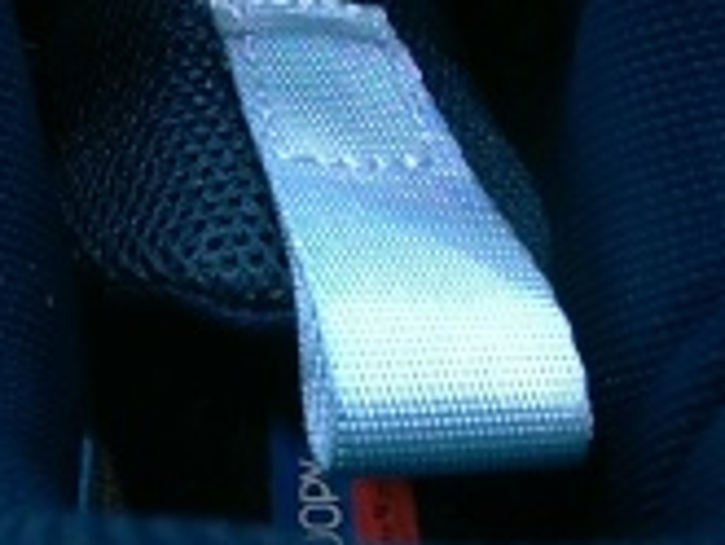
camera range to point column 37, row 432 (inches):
2.5
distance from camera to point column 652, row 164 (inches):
3.0
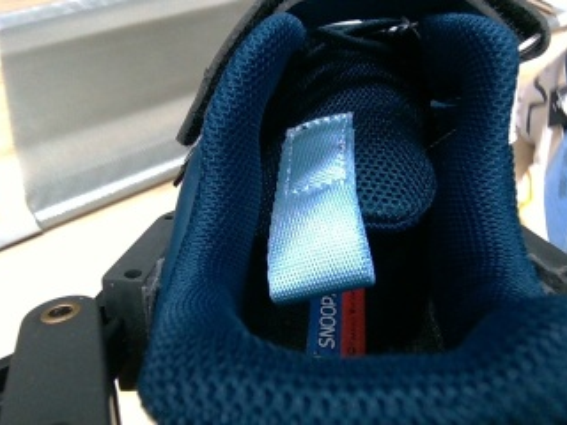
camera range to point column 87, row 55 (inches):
12.2
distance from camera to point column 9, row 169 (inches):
9.3
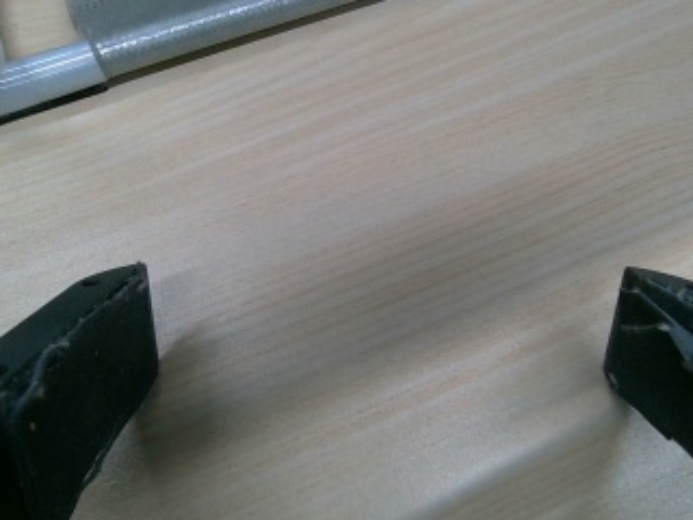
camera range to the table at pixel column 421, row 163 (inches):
4.8
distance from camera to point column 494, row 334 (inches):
4.0
